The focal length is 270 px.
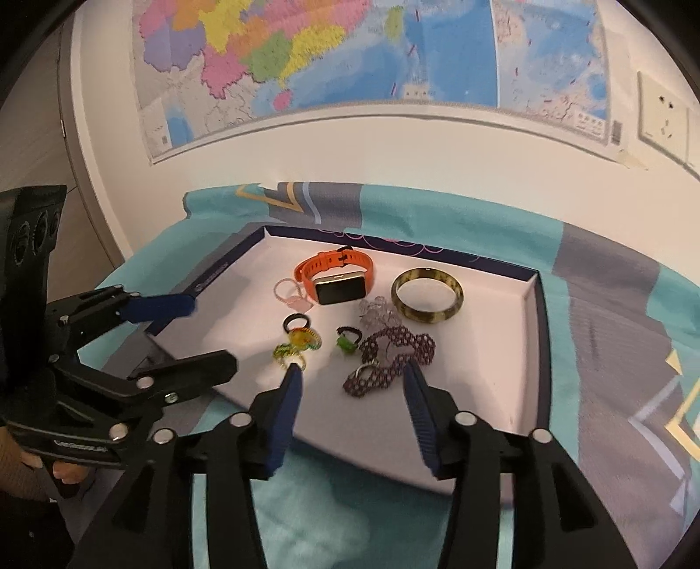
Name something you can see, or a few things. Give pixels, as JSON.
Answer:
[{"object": "large map", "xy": [350, 53]}, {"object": "green-stoned ring", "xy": [348, 342]}, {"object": "purple beaded bracelet", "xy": [394, 355]}, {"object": "pink ring", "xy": [291, 296]}]

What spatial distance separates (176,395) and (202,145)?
0.515 meters

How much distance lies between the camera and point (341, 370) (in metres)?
0.181

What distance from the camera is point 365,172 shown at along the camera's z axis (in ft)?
1.051

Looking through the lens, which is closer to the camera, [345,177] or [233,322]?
[233,322]

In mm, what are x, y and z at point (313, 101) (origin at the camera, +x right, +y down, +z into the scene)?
(-50, -264, 277)

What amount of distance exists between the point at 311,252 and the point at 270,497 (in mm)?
238

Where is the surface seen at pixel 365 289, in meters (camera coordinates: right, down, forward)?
(0.012, -0.011, 0.226)

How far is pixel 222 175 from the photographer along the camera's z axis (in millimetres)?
432

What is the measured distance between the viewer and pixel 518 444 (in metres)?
0.067

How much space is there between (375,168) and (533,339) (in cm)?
26.7

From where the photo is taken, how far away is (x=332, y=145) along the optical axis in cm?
31.3

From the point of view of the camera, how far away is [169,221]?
2.096ft

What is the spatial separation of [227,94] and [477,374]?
50.8cm

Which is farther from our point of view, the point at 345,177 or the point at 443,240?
the point at 345,177

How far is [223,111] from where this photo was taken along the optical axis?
33.4 cm

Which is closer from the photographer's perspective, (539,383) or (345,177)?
(539,383)

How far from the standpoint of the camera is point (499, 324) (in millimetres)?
193
